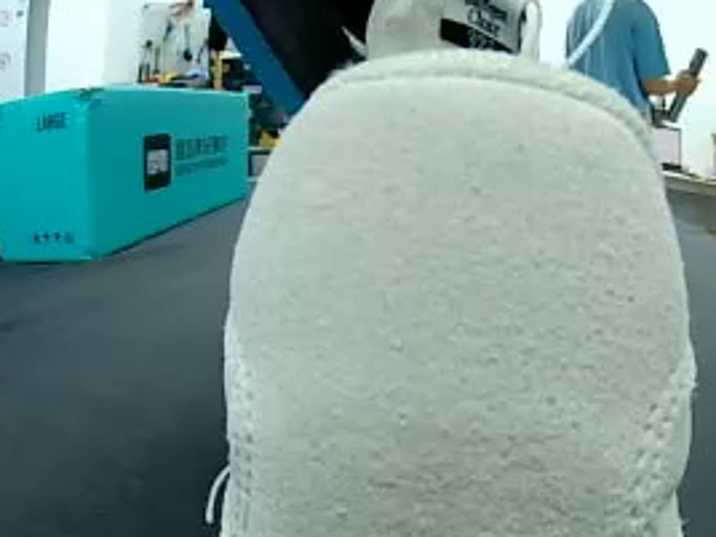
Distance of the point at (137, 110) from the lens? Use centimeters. 52.3 cm
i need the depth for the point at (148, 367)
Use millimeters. 270 mm
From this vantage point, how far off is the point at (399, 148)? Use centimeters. 5.8 cm
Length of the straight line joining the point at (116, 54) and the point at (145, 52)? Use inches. 10.6 in
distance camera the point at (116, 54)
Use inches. 139.2 in
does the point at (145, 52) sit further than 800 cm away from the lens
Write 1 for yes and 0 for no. 0
